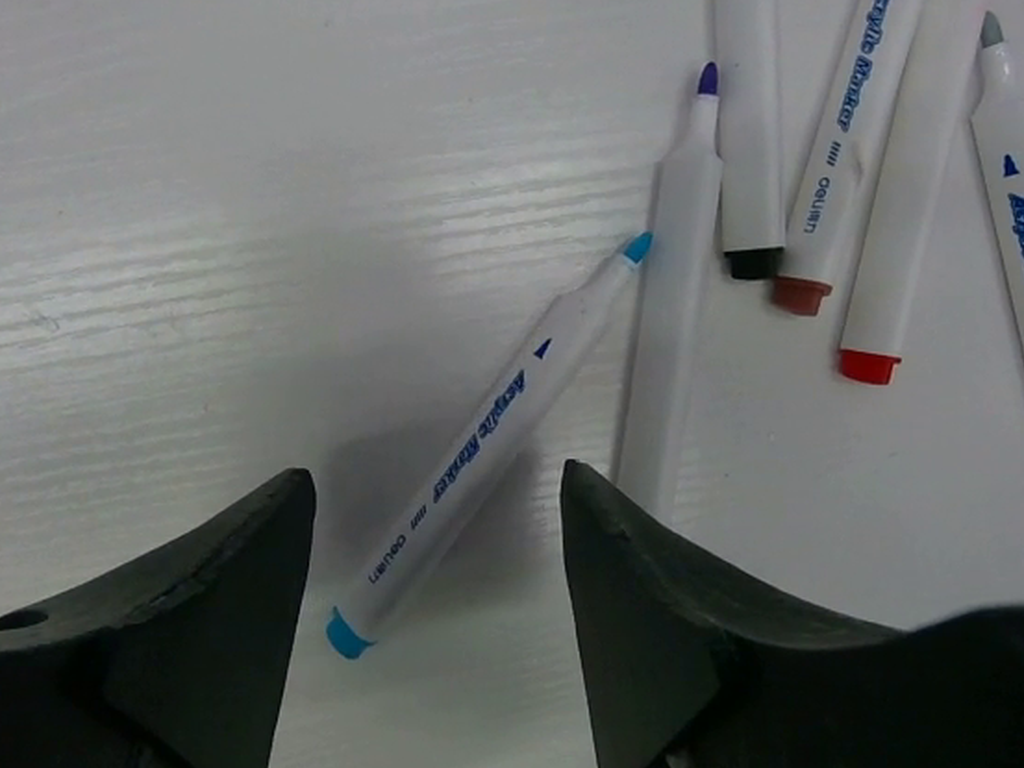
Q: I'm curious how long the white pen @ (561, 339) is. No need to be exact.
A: I'd guess 112 mm.
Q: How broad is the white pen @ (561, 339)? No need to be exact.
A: 12 mm
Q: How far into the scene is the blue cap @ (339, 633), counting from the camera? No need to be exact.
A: Depth: 161 mm.
